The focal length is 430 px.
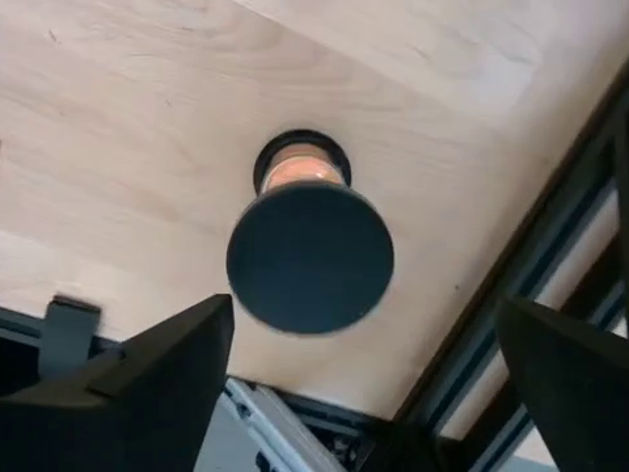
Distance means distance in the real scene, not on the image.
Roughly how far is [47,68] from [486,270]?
229 millimetres

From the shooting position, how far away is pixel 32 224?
0.700ft

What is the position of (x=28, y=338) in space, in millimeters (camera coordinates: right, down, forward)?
(-154, 55, 231)

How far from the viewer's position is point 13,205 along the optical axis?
21.0 centimetres

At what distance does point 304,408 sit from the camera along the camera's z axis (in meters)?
0.25

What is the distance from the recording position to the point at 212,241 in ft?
0.71

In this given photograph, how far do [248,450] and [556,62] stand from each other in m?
0.26

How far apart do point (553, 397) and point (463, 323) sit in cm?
15.1

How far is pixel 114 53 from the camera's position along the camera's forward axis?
0.607ft

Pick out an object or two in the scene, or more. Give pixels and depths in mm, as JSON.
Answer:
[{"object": "black frame rail", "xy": [531, 249], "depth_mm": 207}]

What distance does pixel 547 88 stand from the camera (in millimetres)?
190

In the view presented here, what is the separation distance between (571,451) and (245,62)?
0.18 m

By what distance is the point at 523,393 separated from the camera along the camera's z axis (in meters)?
0.09

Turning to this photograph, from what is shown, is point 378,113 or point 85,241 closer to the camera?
point 378,113

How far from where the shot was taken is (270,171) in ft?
0.62

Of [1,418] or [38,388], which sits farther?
[38,388]

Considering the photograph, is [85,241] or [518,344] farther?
[85,241]

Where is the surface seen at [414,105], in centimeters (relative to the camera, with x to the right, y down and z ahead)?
(4.6, -5.9, 19.3)
